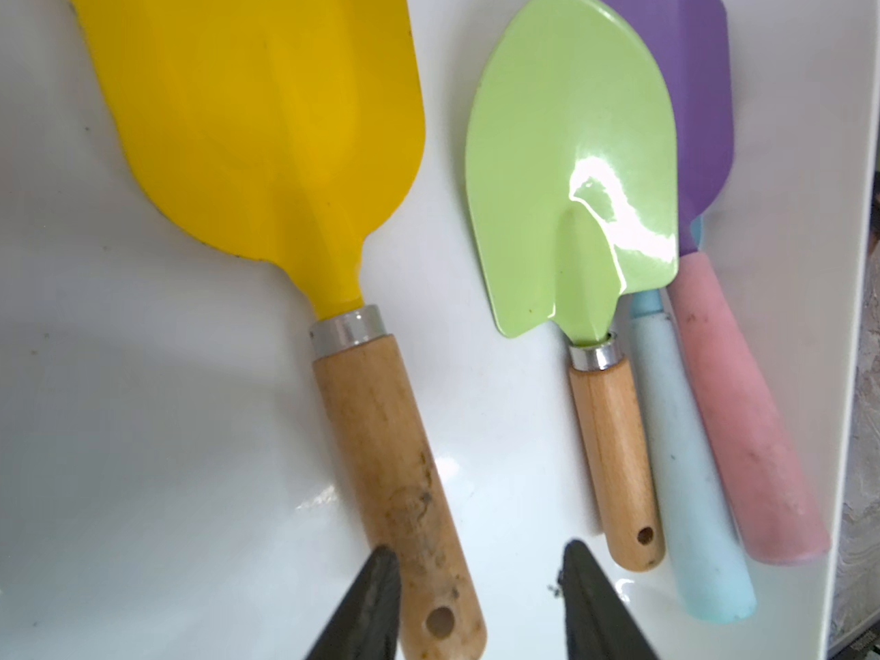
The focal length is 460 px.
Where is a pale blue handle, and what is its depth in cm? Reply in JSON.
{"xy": [704, 546], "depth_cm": 15.9}
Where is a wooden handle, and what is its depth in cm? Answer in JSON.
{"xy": [363, 381], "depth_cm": 10.8}
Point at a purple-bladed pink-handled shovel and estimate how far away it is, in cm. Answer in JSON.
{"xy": [681, 23], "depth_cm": 17.6}
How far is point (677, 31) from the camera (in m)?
0.176
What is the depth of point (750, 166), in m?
0.181
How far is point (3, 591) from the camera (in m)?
0.093
